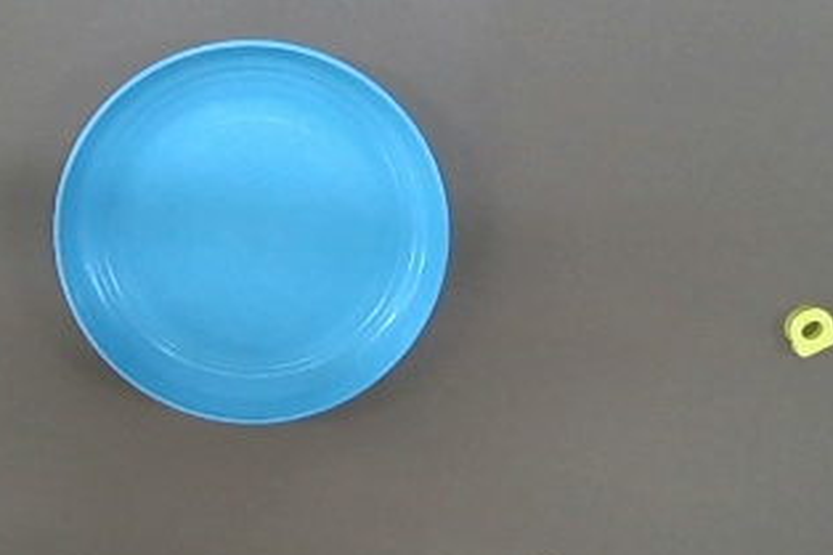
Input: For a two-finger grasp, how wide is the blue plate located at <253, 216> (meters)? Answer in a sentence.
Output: The real width of the blue plate located at <253, 216> is roughly 0.197 meters.
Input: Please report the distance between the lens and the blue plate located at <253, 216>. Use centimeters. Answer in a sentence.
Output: The distance between the lens and the blue plate located at <253, 216> is 53.2 centimeters.
